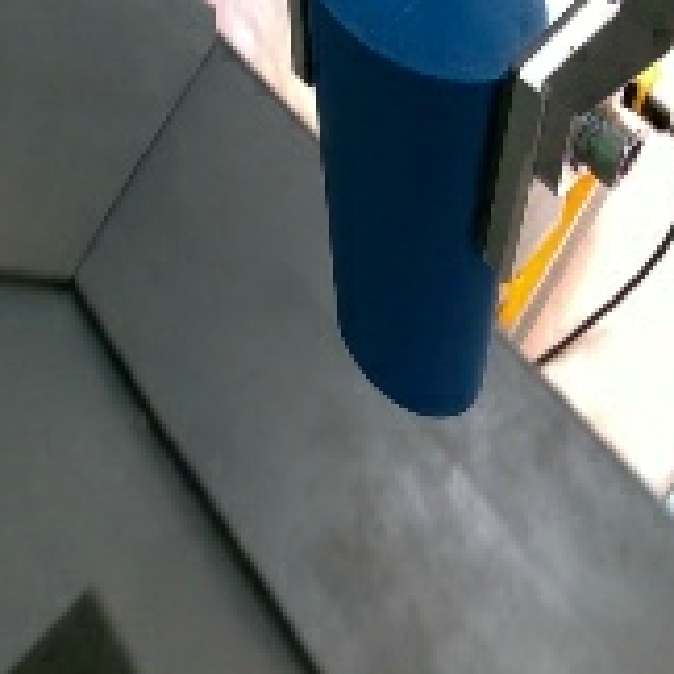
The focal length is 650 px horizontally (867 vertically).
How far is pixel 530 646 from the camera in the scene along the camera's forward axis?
351 mm

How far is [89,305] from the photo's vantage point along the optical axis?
1.455 ft

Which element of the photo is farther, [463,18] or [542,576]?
[542,576]

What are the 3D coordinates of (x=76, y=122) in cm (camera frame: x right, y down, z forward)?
(-18.0, -11.2, 45.2)

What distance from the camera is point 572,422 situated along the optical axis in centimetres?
41.3

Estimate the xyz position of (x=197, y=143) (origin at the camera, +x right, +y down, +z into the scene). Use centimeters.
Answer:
(-10.9, -11.5, 51.3)

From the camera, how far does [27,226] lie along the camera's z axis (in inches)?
16.62

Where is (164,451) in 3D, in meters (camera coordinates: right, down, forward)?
(-0.104, 0.051, 0.406)

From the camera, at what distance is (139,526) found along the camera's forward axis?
0.352 metres

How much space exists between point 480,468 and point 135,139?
31.1 cm

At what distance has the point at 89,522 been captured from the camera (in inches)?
13.07

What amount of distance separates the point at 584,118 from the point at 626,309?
426 millimetres

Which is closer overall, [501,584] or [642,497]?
[501,584]

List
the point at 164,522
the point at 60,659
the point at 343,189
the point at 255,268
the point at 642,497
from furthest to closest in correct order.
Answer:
the point at 255,268, the point at 642,497, the point at 164,522, the point at 60,659, the point at 343,189

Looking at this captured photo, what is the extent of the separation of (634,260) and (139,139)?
387mm

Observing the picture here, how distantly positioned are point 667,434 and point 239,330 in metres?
0.313

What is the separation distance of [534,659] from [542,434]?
104 mm

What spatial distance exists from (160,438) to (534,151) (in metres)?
0.343

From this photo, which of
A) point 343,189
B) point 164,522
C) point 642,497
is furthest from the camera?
point 642,497

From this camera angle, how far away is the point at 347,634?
1.156 feet

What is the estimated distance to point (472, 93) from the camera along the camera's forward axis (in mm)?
106

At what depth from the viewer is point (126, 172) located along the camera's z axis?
1.605 feet

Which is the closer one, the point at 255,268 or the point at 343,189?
the point at 343,189
